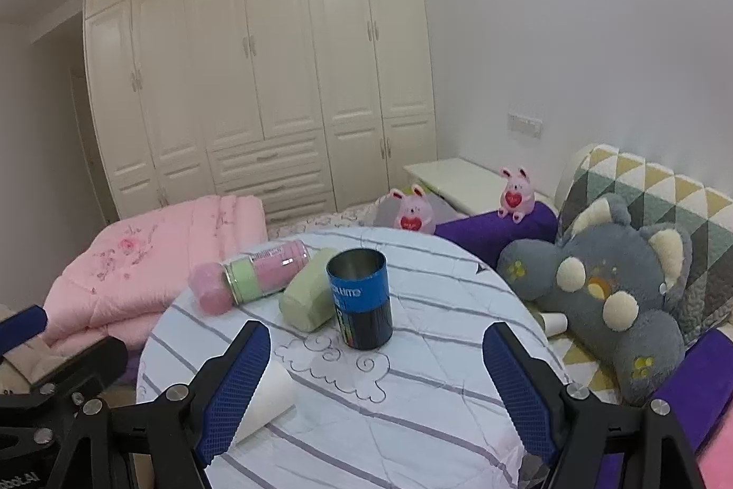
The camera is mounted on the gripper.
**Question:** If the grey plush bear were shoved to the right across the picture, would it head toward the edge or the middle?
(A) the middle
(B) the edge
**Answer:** B

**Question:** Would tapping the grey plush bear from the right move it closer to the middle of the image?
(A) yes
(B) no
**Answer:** A

